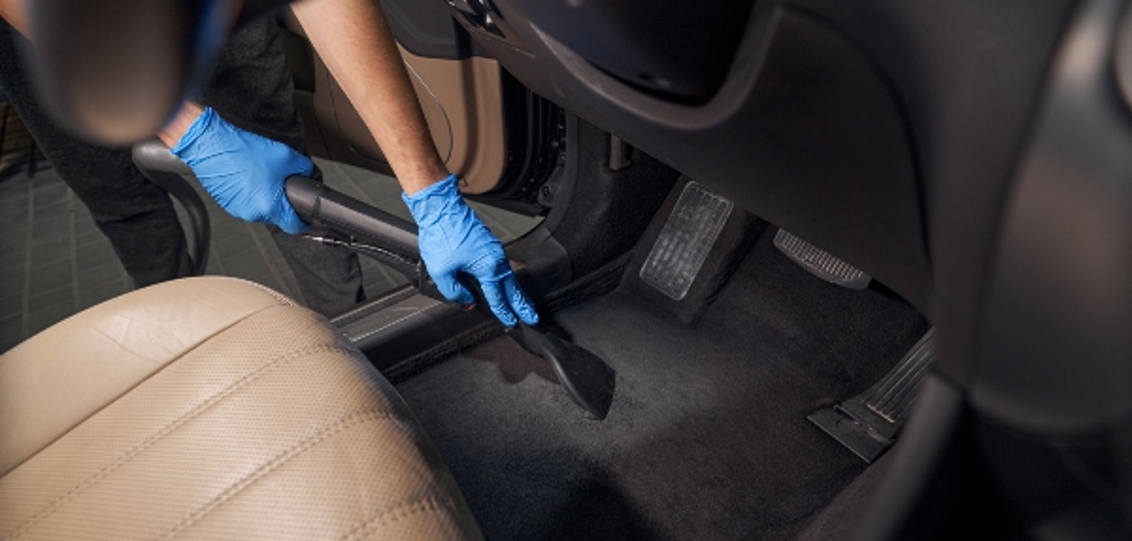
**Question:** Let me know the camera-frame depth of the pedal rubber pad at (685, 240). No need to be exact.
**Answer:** That's 106 cm.

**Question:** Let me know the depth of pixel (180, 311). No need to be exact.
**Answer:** That's 63 cm.

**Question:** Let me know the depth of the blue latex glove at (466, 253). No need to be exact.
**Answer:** That's 85 cm.

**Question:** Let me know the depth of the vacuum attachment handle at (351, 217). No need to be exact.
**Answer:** That's 89 cm.

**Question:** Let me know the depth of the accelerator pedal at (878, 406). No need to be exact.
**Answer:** That's 86 cm.

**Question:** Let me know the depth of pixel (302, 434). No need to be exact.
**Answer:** That's 54 cm.

